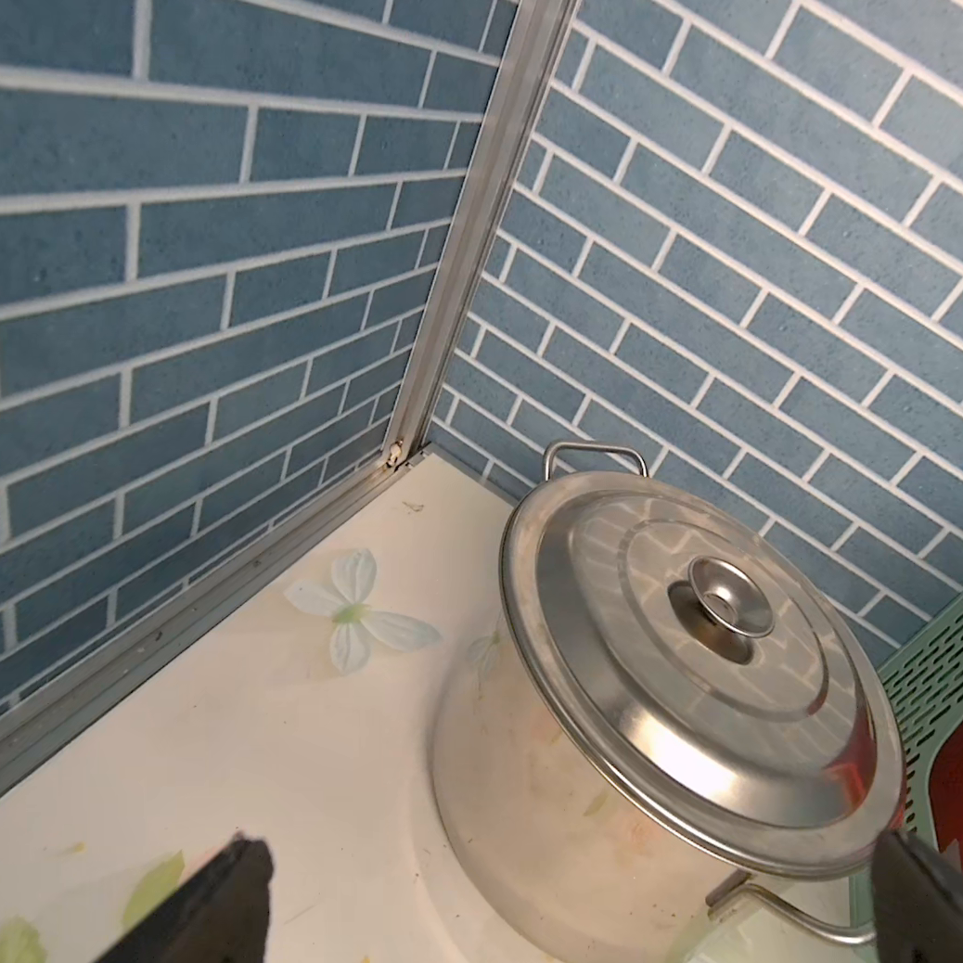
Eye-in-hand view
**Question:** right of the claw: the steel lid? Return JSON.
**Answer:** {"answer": true}

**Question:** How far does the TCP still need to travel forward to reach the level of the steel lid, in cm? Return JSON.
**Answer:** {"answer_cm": 18}

